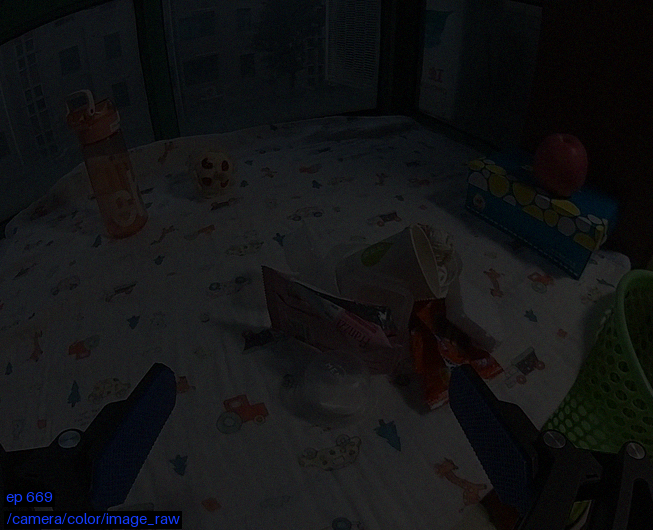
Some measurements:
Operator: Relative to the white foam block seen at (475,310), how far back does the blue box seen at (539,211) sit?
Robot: Looks like 10.1 cm.
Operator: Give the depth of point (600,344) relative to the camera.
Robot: 29.4 cm.
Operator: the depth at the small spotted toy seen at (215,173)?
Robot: Roughly 50.1 cm from the viewpoint.
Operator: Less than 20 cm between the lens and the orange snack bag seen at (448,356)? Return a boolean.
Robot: False
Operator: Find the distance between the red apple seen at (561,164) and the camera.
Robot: Estimated at 34.3 cm.
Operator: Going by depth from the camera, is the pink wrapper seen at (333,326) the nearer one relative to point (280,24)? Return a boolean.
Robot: True
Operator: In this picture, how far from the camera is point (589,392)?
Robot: 27.9 cm, roughly.
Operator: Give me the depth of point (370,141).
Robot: It's roughly 73.6 cm from the lens.
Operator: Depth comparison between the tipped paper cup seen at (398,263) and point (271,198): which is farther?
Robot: Point (271,198) sits farther back.
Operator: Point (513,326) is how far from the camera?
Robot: Around 32.0 cm.
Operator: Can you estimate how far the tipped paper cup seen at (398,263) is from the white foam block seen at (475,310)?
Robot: Somewhere around 8.4 cm.
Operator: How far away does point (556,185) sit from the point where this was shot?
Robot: Close to 36.1 cm.
